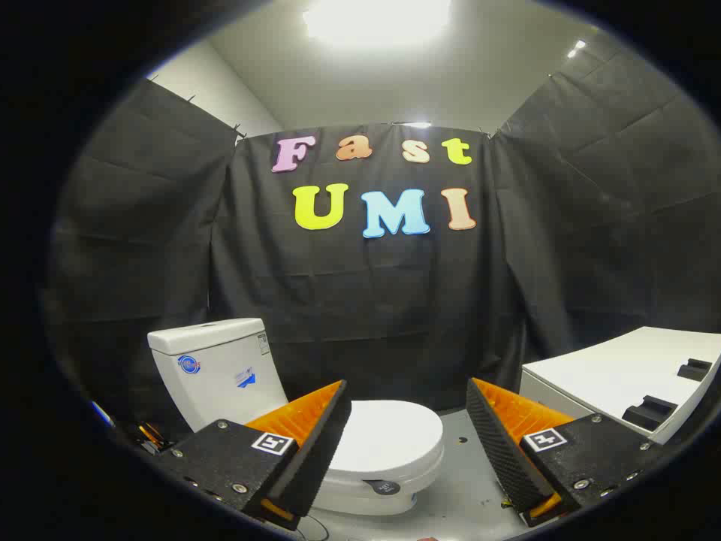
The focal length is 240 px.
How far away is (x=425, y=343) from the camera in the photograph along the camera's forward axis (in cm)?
118.0

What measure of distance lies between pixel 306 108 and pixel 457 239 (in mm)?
2854

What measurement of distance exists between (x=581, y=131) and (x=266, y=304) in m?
1.793

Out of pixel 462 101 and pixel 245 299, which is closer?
pixel 245 299

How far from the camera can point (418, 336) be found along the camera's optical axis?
1.188m

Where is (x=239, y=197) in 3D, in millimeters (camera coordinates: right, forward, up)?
(-757, 1271, 496)

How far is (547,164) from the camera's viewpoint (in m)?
0.771

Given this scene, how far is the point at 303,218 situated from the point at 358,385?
42.97 inches

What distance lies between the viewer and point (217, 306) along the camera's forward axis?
46.01 inches

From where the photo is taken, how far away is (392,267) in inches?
49.25

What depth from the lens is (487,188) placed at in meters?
1.266

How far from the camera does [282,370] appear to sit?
120.6 centimetres

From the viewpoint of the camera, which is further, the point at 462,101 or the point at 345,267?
the point at 462,101

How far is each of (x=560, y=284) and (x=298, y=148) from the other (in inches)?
69.41

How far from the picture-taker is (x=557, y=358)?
1.140ft

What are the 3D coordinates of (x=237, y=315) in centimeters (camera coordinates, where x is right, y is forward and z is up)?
(-67.3, 115.4, -26.6)

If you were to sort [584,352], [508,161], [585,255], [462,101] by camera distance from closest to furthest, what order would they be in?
[584,352], [585,255], [508,161], [462,101]
